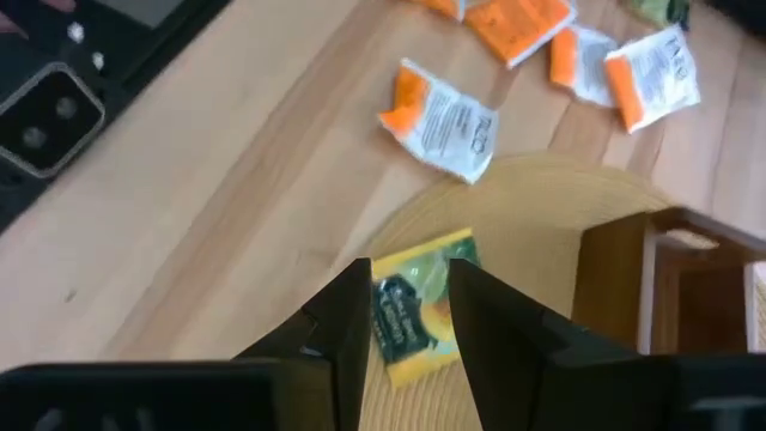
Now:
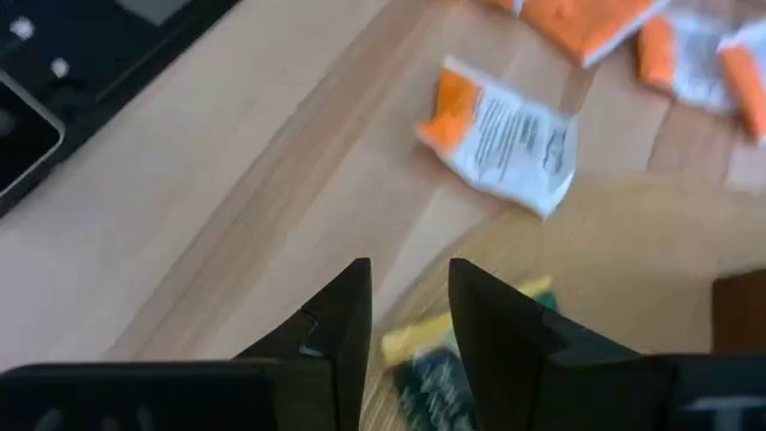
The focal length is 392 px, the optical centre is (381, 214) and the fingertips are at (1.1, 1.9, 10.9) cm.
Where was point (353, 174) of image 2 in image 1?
[329, 151]
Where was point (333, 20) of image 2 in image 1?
[312, 19]
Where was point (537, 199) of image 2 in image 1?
[466, 172]
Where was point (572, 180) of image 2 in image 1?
[492, 157]
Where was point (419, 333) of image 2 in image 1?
[379, 265]
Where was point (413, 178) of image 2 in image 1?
[375, 156]
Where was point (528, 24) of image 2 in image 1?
[468, 31]
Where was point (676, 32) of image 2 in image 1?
[578, 43]
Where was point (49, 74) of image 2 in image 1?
[92, 66]
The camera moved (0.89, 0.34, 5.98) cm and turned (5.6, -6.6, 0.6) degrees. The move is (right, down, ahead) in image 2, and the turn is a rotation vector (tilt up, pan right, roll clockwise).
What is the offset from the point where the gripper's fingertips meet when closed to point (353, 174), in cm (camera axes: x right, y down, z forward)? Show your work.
In image 1: (329, 151)
Lens distortion: small
Without the rotation = (329, 151) rotated by (-5.6, 6.6, -0.6) degrees = (374, 191)
Disparity in x = 374 - 353 = 21 px
Pixels from centre = 374 - 381 = -7 px
Depth = (focal length × move right - pixels from centre × move ahead) / disparity = (392 × 0.89 - (-7) × 5.98) / 21 = (348.88 - (-41.86)) / 21 = 390.74 / 21 = 18.6 cm
Right of the camera = (x - centre x) × depth / focal length = (353 - 381) × 18.6 / 392 = -1.3 cm
Down from the camera = (y - centre y) × depth / focal length = (174 - 214) × 18.6 / 392 = -1.9 cm
Offset = (right, down, depth) - fingertips = (-1.3, -1.9, 18.6) - (1.1, 1.9, 10.9) = (-2.4, -3.8, 7.7) cm
Between the fingers? no
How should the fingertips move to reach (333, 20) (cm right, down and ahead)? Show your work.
In image 1: (312, 19)
Lens distortion: small
Without the rotation = (312, 19) rotated by (-5.6, 6.6, -0.6) degrees = (358, 67)
Disparity in y = 67 - 20 = 47 px
Pixels from centre = 67 - 214 = -147 px
Depth = (focal length × move down - pixels from centre × move ahead) / disparity = (392 × 0.34 - (-147) × 5.98) / 47 = (133.28 - (-879.06)) / 47 = 1012.34 / 47 = 21.5 cm
Right of the camera = (x - centre x) × depth / focal length = (333 - 381) × 21.5 / 392 = -2.6 cm
Down from the camera = (y - centre y) × depth / focal length = (20 - 214) × 21.5 / 392 = -10.6 cm
Offset = (right, down, depth) - fingertips = (-2.6, -10.6, 21.5) - (1.1, 1.9, 10.9) = (-3.7, -12.5, 10.6) cm
Between the fingers? no
